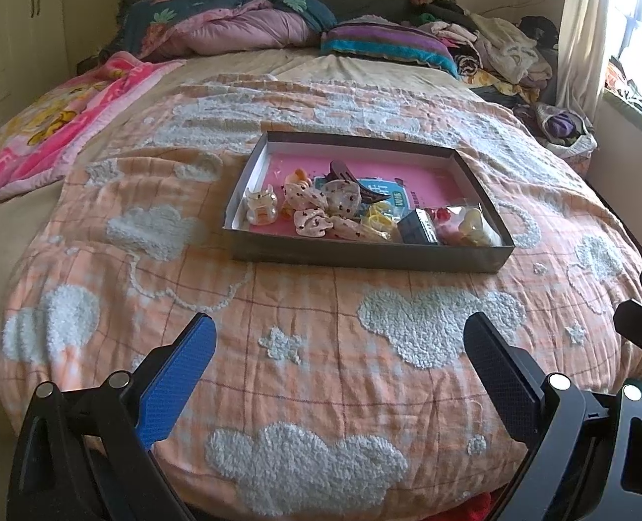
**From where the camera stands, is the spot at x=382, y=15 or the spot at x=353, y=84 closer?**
The spot at x=353, y=84 sits closer.

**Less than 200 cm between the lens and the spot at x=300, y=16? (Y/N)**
Y

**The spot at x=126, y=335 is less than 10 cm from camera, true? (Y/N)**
N

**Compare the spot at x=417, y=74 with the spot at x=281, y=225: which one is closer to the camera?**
the spot at x=281, y=225

